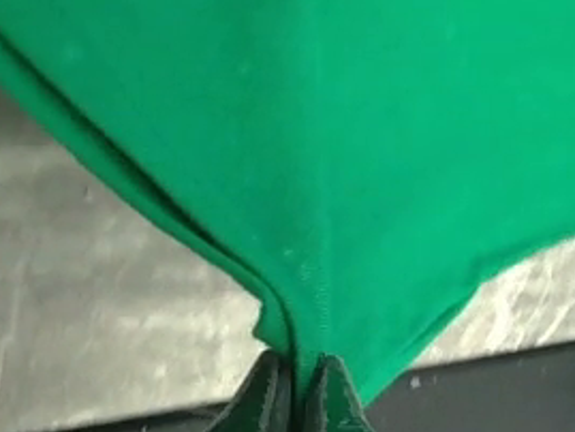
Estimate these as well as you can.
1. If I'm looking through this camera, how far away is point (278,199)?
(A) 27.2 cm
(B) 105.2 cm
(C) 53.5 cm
A
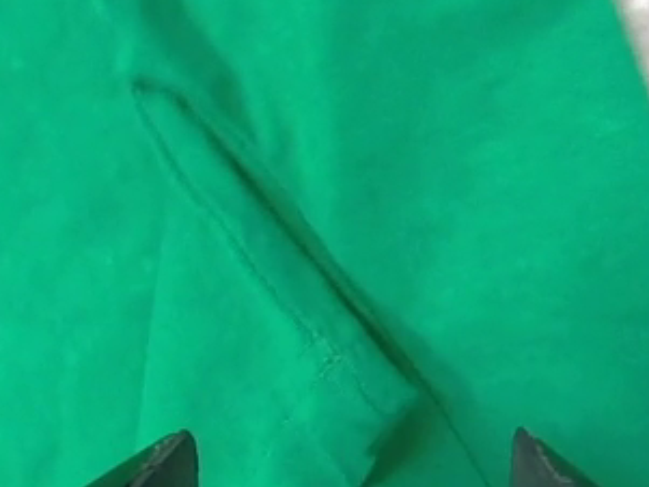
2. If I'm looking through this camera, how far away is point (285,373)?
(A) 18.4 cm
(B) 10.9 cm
A
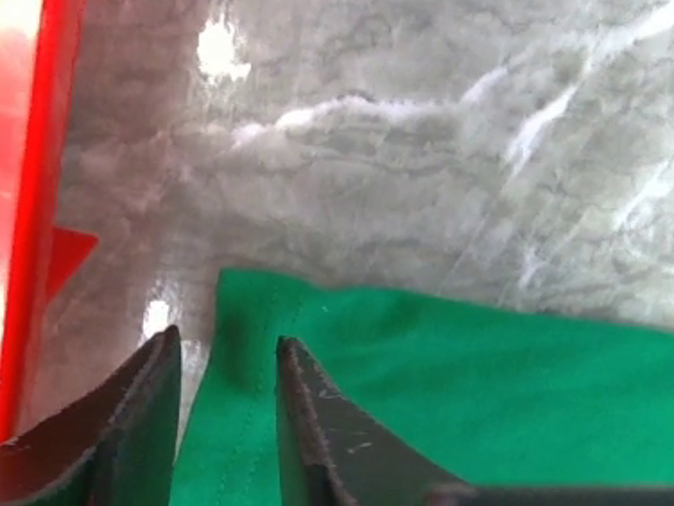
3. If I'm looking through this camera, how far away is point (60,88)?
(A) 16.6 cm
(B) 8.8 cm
B
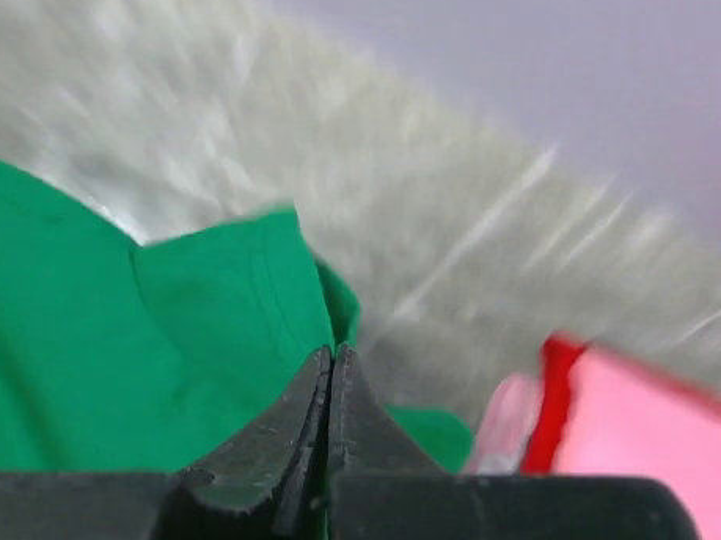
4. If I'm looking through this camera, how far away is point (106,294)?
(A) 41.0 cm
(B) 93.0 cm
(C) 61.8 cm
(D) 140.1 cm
A
